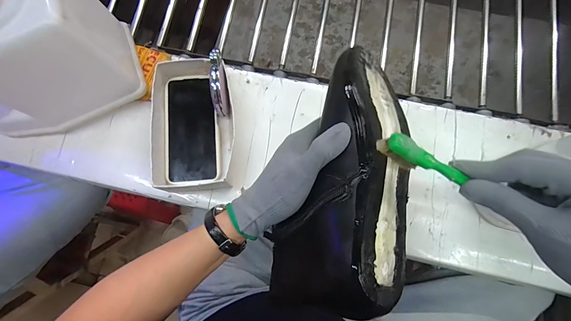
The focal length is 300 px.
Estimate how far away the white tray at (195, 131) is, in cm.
44.8
